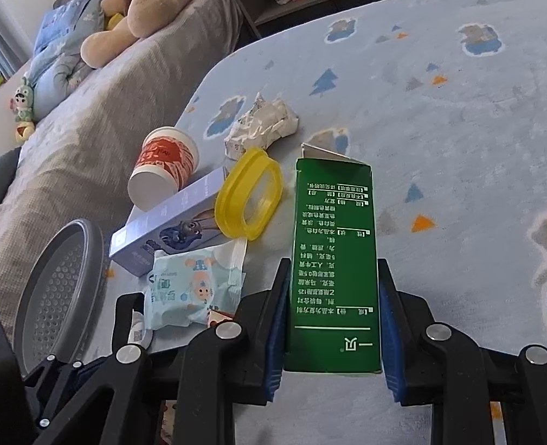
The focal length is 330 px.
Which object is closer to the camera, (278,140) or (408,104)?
(408,104)

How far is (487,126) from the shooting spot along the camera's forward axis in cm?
22.4

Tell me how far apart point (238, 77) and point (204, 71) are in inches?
30.94

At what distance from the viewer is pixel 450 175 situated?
0.221 meters

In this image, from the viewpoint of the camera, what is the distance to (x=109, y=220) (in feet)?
2.627

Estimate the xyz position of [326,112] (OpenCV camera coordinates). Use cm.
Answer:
(5.5, -11.6, 33.7)

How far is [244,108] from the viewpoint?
0.432 m

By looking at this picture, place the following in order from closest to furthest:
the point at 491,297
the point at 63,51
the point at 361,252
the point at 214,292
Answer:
the point at 361,252 → the point at 491,297 → the point at 214,292 → the point at 63,51

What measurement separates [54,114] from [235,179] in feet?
5.061

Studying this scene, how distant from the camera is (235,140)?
1.128 feet

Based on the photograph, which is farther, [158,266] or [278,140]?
[278,140]

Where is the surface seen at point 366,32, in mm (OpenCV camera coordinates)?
(126, -274, 412)

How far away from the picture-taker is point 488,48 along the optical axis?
0.900 ft

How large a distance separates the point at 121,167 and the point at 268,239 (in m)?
0.729

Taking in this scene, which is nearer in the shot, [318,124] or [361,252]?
[361,252]

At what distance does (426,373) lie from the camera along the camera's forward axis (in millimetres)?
65

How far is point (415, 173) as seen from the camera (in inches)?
9.37

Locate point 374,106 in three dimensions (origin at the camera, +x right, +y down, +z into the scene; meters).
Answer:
(0.099, -0.115, 0.306)

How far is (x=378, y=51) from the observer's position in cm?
36.5

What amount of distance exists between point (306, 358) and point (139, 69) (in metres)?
1.071

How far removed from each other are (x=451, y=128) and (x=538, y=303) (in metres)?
0.164

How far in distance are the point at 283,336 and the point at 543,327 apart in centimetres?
15.1

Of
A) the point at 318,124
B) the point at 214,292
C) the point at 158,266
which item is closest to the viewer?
the point at 214,292
